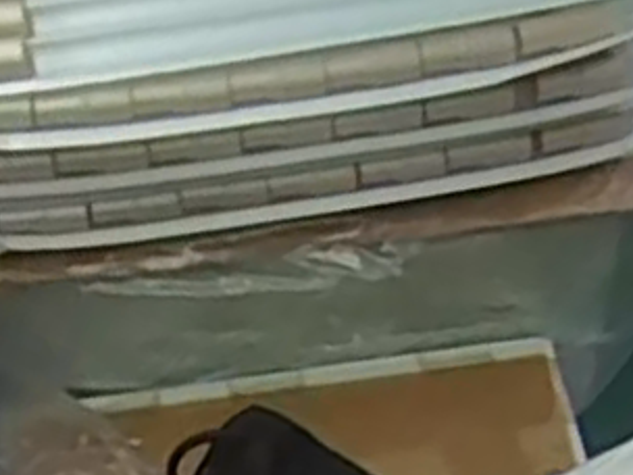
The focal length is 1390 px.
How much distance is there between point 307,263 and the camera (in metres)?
0.920

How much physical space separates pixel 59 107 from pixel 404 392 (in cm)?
35.5

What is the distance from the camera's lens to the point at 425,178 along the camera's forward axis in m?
0.919

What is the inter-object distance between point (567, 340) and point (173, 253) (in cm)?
33.1

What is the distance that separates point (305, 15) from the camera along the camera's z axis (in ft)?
2.732

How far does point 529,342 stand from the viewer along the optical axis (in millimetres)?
1057

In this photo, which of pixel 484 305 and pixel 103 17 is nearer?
pixel 103 17

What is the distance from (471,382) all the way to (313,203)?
0.696 ft

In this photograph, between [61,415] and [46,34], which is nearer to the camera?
[46,34]

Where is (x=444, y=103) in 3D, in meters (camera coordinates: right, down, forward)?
(0.079, -0.083, 0.857)

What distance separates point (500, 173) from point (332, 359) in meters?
0.207

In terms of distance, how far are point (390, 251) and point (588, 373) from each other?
26.3 centimetres

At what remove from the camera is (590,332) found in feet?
3.509

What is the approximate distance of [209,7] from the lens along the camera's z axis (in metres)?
0.849

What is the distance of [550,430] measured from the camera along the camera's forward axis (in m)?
1.004

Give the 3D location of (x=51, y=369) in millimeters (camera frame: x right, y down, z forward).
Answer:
(-186, 93, 982)

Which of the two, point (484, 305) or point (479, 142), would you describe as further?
point (484, 305)

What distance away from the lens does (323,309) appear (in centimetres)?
103.0

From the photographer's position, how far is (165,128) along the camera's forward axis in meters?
0.835

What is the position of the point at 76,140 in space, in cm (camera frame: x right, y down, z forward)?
(-14.4, -5.8, 83.3)

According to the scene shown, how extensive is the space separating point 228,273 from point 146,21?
6.91 inches
